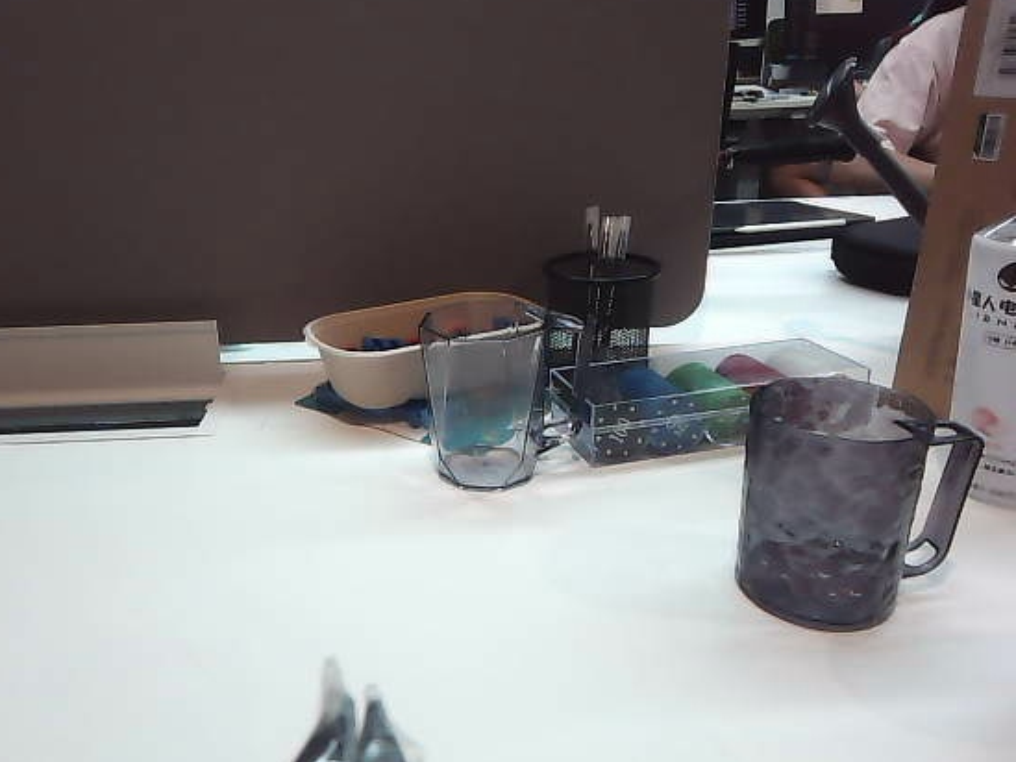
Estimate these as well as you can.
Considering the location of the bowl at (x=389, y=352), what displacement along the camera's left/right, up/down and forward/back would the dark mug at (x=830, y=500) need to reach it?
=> 204 mm left, 73 mm up, 214 mm forward
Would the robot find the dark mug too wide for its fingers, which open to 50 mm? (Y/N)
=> Y
